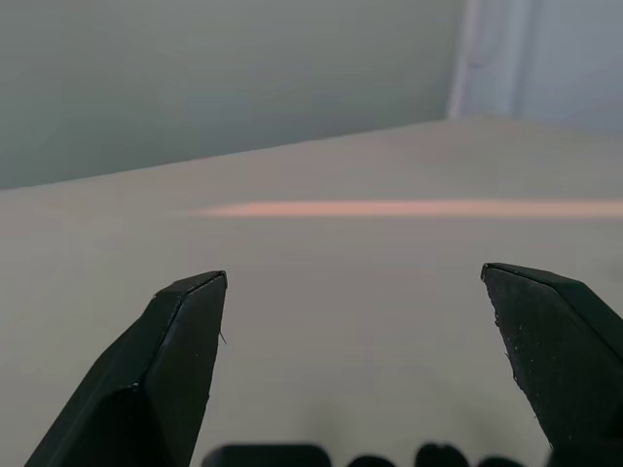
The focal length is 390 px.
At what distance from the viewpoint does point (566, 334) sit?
2.81 inches

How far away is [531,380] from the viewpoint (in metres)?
0.082

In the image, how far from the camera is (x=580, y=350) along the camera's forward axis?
67 mm

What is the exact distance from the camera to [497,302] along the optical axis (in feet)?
0.321

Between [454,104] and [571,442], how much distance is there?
3.750 ft

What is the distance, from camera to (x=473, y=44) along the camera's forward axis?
1012 millimetres

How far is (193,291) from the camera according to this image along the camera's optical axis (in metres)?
0.082

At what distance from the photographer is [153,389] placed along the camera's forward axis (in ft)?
0.198

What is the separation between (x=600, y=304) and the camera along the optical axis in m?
0.071

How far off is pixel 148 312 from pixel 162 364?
0.56 inches

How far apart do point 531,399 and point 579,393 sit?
0.056 ft

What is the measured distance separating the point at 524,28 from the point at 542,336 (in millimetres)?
1095

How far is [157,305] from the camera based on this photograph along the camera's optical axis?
0.075m

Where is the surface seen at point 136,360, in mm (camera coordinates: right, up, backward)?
(-28, -20, -62)

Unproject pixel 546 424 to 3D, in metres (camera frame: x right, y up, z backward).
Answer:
(0.047, -0.038, -0.077)

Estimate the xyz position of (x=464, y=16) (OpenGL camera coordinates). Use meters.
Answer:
(0.383, 0.556, -0.962)

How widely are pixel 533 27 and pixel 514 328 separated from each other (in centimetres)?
107.8
